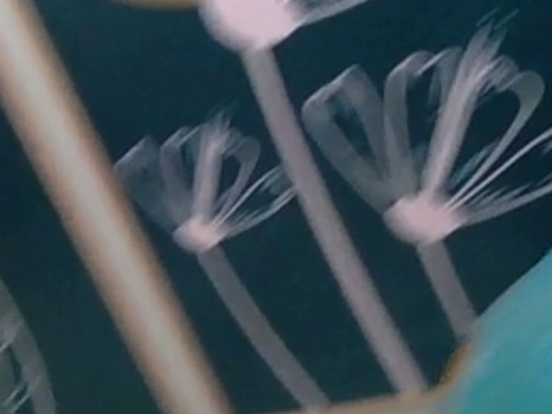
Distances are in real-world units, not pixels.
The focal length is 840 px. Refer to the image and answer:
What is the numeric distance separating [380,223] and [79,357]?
0.26 metres

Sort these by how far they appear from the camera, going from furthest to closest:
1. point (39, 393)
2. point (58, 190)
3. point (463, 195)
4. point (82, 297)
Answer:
point (39, 393), point (82, 297), point (58, 190), point (463, 195)

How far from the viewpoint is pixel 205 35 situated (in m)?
0.51

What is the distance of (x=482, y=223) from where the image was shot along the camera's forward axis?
0.55 metres

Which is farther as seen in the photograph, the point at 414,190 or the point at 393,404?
the point at 393,404

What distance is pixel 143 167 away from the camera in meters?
0.56

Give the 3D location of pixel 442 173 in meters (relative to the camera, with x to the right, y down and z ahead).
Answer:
(0.101, -0.021, 0.536)

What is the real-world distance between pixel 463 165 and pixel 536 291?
20.3 cm

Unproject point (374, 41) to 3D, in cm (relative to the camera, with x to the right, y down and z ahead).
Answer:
(5.7, -9.8, 50.1)

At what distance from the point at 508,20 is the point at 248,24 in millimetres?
149

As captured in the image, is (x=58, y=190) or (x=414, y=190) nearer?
(x=414, y=190)

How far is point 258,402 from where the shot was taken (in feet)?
2.12

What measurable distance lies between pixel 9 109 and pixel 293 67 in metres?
0.20

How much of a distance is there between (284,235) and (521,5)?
0.21 meters

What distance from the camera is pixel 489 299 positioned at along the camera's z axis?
1.883 ft

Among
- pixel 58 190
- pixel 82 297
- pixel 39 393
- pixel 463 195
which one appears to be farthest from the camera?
pixel 39 393

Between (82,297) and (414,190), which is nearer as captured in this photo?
(414,190)

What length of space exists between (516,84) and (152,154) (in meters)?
0.23

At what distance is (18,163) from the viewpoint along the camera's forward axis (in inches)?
22.76

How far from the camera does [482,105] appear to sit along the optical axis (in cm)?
51.1

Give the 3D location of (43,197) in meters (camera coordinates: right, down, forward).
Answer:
(-0.166, -0.007, 0.589)

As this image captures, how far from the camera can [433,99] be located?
513 millimetres

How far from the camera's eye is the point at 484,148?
0.52 meters
